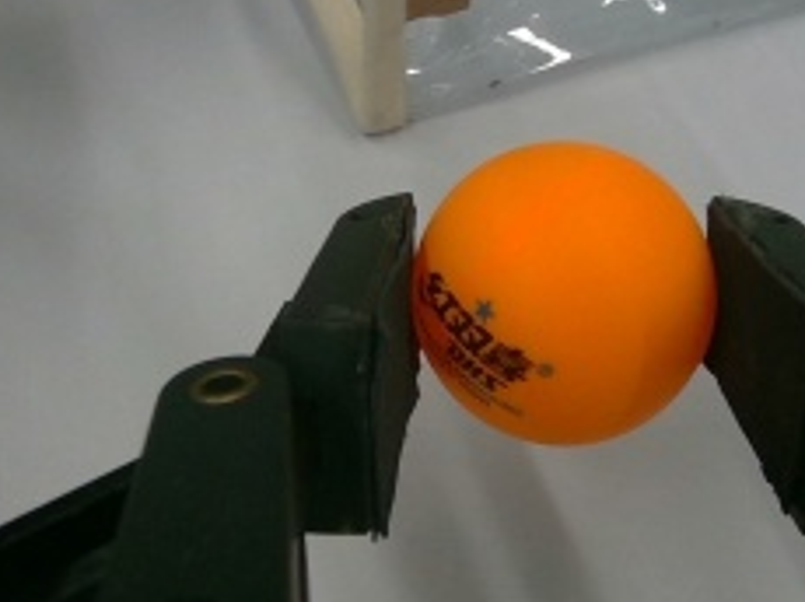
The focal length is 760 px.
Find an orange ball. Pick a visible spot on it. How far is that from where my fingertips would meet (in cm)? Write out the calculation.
Where the fingertips would meet: at (558, 271), depth ≈ 11.2 cm
Orange ball: at (565, 281), depth ≈ 7.3 cm
Ahead = object depth − fingertip depth = 7.3 − 11.2 = -3.9 cm
Right of the fingertips ≈ -0.2 cm
Down from the fingertips ≈ -0.2 cm
Straight-line distance = √(ahead² + right² + down²) = √((-3.9)² + (-0.2)² + (-0.2)²) = 3.9 cm
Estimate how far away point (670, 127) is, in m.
0.188
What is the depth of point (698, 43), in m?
0.202
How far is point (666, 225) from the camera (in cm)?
7.9
